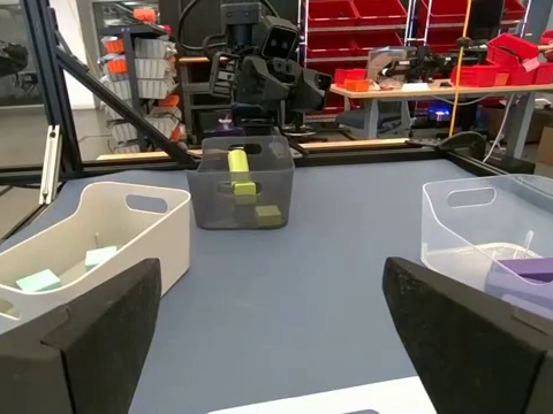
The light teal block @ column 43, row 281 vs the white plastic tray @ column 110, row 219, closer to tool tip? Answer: The light teal block is closer.
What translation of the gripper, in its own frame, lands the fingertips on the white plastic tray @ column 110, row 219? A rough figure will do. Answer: Shift 16 centimetres left, 11 centimetres down and 31 centimetres forward.
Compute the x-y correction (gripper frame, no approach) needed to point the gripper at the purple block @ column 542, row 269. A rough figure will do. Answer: In the gripper frame, pointing the fingers straight at the purple block @ column 542, row 269 calls for a shift of 27 centimetres right and 12 centimetres down.
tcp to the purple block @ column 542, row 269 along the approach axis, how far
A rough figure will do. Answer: Estimated 20 centimetres.
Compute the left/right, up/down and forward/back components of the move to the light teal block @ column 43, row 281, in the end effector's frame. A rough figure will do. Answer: The fingertips will meet the light teal block @ column 43, row 281 after a gripper-frame move of 19 centimetres left, 13 centimetres down and 20 centimetres forward.
